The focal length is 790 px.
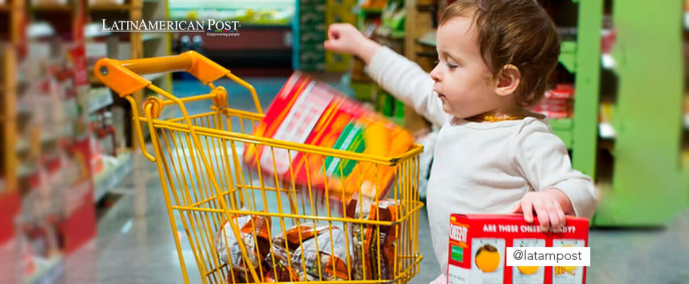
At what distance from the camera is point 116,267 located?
3.09 metres

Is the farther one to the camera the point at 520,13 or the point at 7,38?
the point at 7,38

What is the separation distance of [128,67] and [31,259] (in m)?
1.76

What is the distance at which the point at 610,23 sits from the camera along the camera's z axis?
3.31 m

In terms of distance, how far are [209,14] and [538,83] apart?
8.64 m

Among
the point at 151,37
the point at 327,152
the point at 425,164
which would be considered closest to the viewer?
the point at 327,152

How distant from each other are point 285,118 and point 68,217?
2228 millimetres

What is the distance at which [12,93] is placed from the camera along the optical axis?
2.90 m

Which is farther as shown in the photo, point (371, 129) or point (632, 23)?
point (632, 23)

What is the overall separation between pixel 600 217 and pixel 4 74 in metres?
2.52

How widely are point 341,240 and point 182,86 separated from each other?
29.0 ft

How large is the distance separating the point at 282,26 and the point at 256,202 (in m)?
9.04

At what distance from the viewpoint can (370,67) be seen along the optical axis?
1.79 metres

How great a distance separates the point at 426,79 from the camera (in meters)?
1.75

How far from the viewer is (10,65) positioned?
2879mm

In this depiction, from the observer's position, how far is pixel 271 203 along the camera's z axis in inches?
161

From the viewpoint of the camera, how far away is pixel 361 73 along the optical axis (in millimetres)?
8508

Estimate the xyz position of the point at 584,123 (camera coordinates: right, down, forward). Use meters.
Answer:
(1.03, -0.08, 3.40)

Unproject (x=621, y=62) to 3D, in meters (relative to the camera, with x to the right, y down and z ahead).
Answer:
(1.15, -0.33, 3.29)

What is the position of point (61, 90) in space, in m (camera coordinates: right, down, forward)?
(-1.23, -0.22, 3.45)

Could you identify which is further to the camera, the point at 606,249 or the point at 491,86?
the point at 606,249

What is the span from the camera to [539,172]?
1451 millimetres

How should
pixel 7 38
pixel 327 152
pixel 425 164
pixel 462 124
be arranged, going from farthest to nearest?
pixel 425 164 → pixel 7 38 → pixel 462 124 → pixel 327 152
